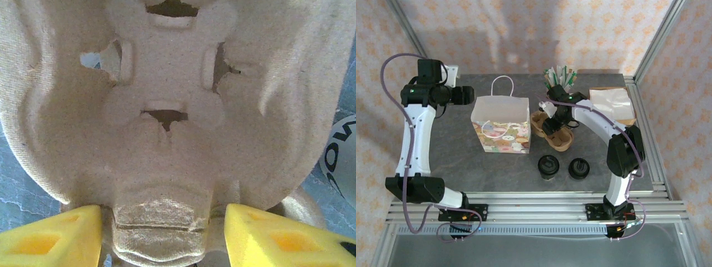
left/right distance from the fingertips to the white printed cup near column 346, row 155
(A) 11 cm right
(B) 11 cm left
A
how far in front of the tool tip is the white printed cup near column 346, row 155, along the approach
(A) 42 cm
(B) 11 cm
(C) 6 cm
(D) 21 cm
C
